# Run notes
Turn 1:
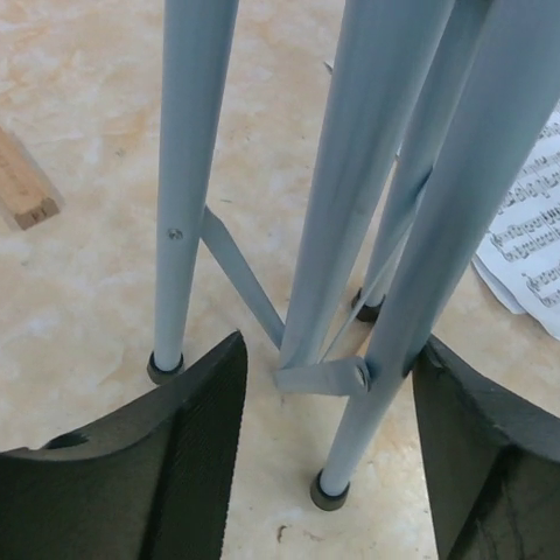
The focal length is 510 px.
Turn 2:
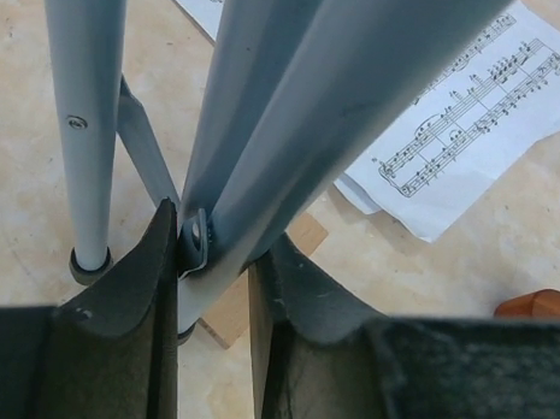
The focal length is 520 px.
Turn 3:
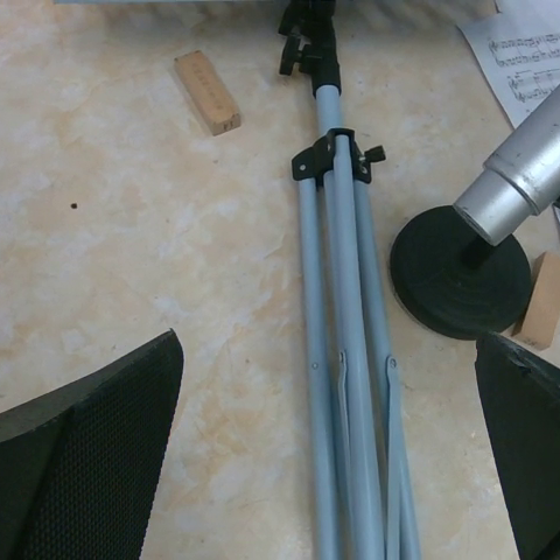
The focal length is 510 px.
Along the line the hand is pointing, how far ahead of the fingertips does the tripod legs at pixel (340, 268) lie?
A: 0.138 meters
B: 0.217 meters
A: 0.138 meters
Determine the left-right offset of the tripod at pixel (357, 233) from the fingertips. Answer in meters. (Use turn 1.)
0.007 meters to the right
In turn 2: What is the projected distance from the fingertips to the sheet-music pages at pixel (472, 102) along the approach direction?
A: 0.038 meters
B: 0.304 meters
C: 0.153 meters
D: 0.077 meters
C: 0.153 meters
